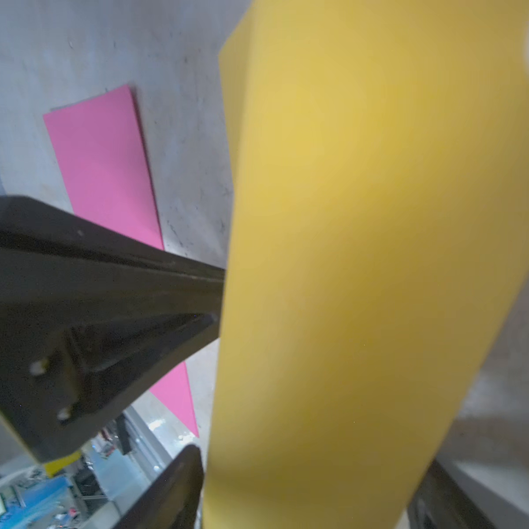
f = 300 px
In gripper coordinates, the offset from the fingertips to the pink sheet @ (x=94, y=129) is 12.6 centimetres left, 8.5 centimetres up and 13.0 centimetres forward.
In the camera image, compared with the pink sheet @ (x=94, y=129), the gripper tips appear lower.
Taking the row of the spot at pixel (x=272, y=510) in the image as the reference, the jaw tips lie above it.
